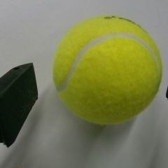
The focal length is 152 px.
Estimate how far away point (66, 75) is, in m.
0.076
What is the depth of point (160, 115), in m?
0.131
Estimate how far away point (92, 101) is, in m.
0.072
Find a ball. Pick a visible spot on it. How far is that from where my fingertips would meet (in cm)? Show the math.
Where the fingertips would meet: at (99, 77), depth: about 10.8 cm
Ball: at (106, 70), depth: about 6.7 cm
Ahead = object depth - fingertip depth = 6.7 - 10.8 = -4.1 cm
Right of the fingertips: about 0.2 cm
Down from the fingertips: about -0.1 cm
Total distance = sqrt(ahead^2 + right^2 + down^2) = sqrt((-4.1)^2 + 0.2^2 + (-0.1)^2) = 4.1 cm
